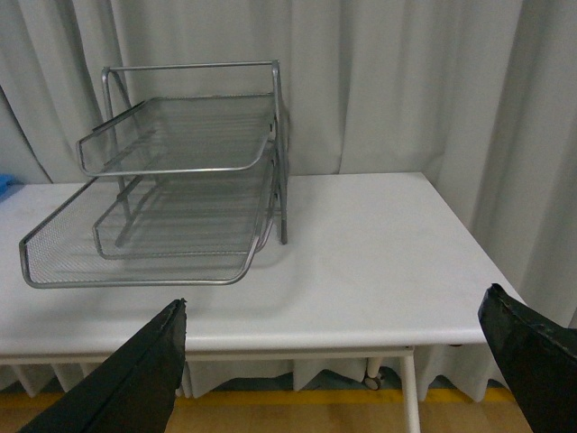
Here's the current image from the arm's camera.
As far as I can tell, point column 345, row 377 is 118.6 cm from the camera.
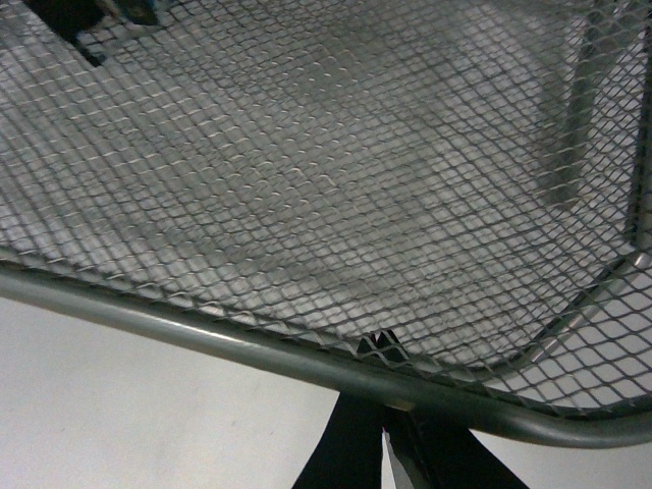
As far as I can tell, point column 301, row 356 is 7.6 cm from the camera.
